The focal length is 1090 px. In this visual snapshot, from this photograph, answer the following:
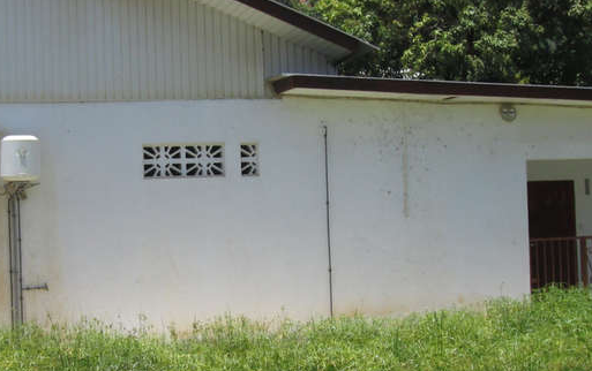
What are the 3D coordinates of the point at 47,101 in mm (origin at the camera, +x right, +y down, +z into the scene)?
(-2699, -904, 11665)

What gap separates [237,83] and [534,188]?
6.38 meters

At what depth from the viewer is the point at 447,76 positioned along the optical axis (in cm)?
2176

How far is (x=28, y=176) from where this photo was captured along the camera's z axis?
36.1ft

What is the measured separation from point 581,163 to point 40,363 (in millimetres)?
10117

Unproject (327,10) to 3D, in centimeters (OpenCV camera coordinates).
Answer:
(71, -397, 2473)

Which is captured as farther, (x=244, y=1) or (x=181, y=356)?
(x=244, y=1)

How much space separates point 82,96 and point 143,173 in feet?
3.59

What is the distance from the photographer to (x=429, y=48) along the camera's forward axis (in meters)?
21.6

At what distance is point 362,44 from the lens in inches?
498

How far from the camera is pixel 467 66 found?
21.6m

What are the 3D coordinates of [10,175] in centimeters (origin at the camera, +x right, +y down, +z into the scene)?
(-291, -9, 1096)

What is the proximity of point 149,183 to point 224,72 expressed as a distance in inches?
61.2

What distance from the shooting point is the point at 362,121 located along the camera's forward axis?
1279 cm

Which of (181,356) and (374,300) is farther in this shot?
(374,300)

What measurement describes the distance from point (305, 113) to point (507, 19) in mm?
10249

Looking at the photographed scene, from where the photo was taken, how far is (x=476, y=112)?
13324mm

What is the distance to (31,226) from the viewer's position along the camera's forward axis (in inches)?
458

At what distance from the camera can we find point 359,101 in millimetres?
12779

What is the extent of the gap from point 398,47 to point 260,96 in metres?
10.8

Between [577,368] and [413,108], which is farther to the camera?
[413,108]
